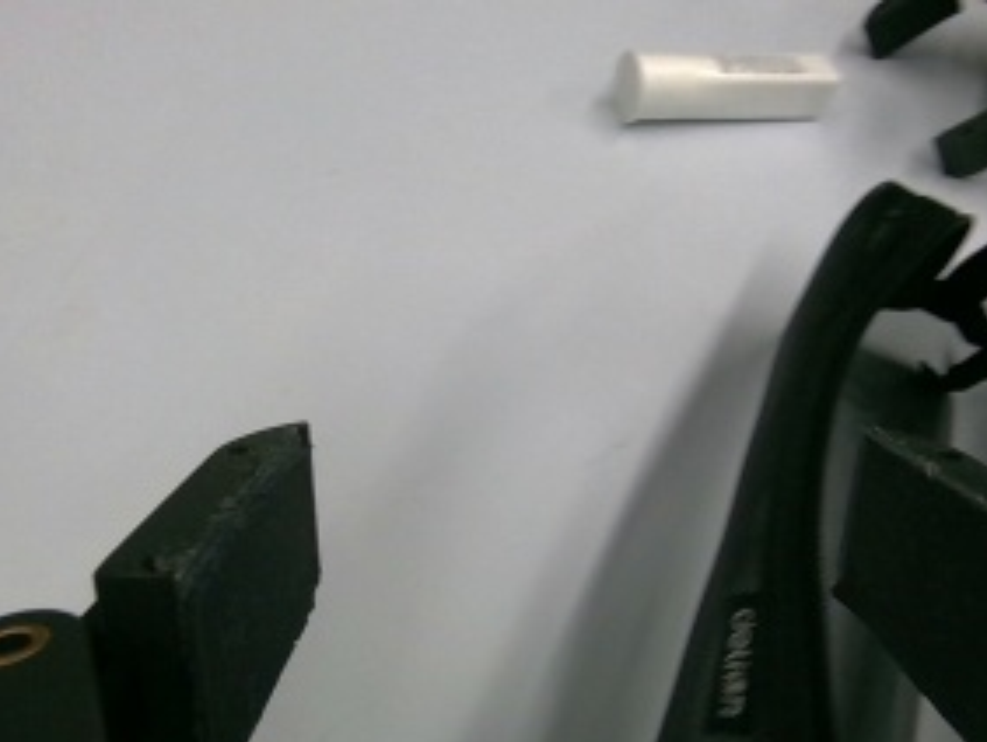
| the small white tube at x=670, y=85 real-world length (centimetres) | 9.2 |
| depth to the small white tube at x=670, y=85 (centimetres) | 29.4 |
